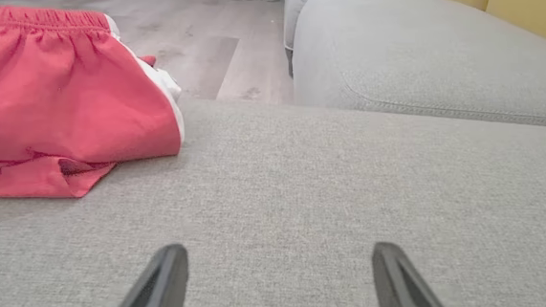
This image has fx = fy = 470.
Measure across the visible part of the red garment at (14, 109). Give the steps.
Real size: about 11.5 cm
Edges: (14, 7), (14, 196)
Size in the image = 196 - 7 = 189 px
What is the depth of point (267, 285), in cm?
22.3
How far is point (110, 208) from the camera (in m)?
0.266
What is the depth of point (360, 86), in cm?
67.0
